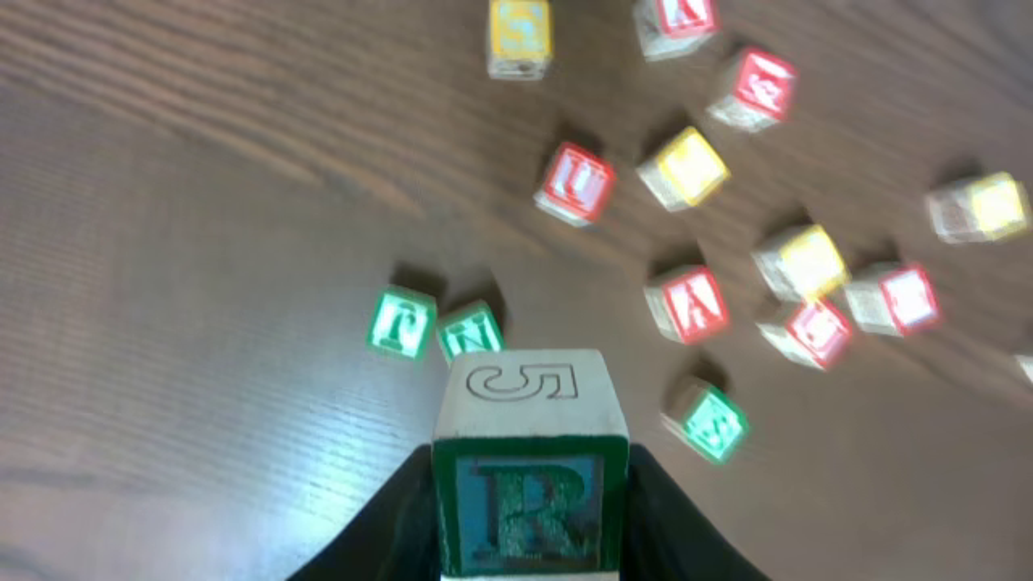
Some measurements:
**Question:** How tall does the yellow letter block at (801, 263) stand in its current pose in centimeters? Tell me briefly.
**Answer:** The yellow letter block at (801, 263) stands 3.2 cm high.

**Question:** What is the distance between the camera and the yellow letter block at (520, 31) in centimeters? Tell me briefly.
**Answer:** The distance between the lens and the yellow letter block at (520, 31) is 26.8 cm.

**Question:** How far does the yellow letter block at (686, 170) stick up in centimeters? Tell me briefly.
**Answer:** In this pose, the height of the yellow letter block at (686, 170) is 3.1 cm.

